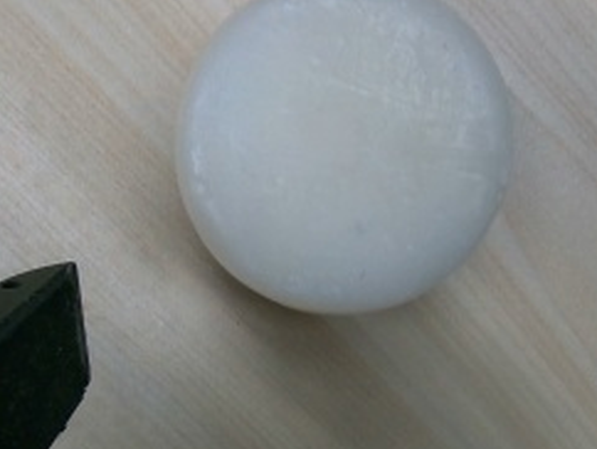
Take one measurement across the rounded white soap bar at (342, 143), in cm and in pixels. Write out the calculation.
Actual size: about 6.3 cm
Endpoints: (178, 143), (509, 143)
Apparent size = 509 - 178 = 331 px
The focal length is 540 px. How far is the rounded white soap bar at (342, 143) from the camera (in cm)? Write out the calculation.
Depth = focal length * actual size / apparent size = 540 * 6.3 / 331 = 10.3 cm
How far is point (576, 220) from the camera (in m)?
0.139
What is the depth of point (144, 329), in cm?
13.8
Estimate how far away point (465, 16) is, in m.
0.131
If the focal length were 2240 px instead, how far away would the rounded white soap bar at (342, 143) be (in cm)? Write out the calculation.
Depth = focal length * actual size / apparent size = 2240 * 6.3 / 331 = 42.6 cm
